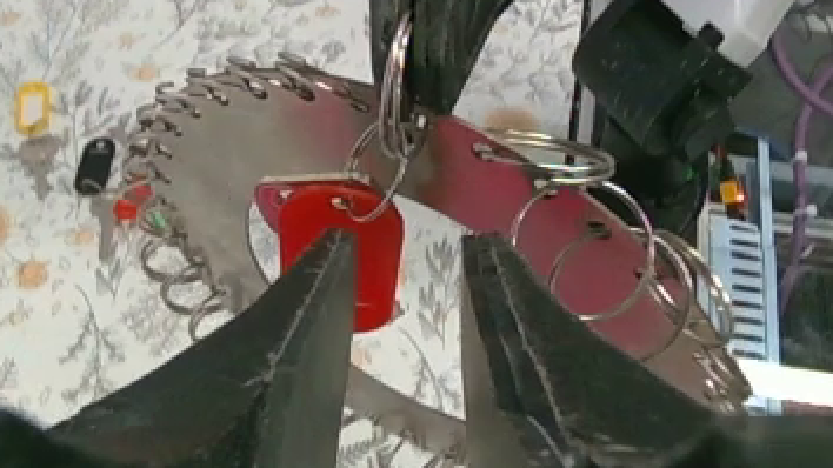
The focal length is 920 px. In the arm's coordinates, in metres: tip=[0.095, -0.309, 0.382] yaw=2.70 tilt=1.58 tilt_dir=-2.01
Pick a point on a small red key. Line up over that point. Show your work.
Small red key: at (302, 212)
Spot straight below the gripper: (401, 251)
Offset right in the image ≈ -0.015 m
Offset up in the image ≈ 0.004 m
Image right, in the arm's axes = (cos(yaw), sin(yaw)) = (cos(2.70), sin(2.70)) = (-0.904, 0.427)
Image up, in the arm's axes = (-sin(yaw), cos(yaw)) = (-0.427, -0.904)
Move = offset right × image right + offset up × image up = -0.015 × (-0.904, 0.427) + 0.004 × (-0.427, -0.904) = (0.012, -0.010) m
New position = tip + move = (0.095, -0.309) + (0.012, -0.010) = (0.107, -0.319) m
Length of the move = √(0.012² + (-0.010)²) = 0.016 m
Already lined up (within 0.02 m)? 0.016 < 0.02, so yes
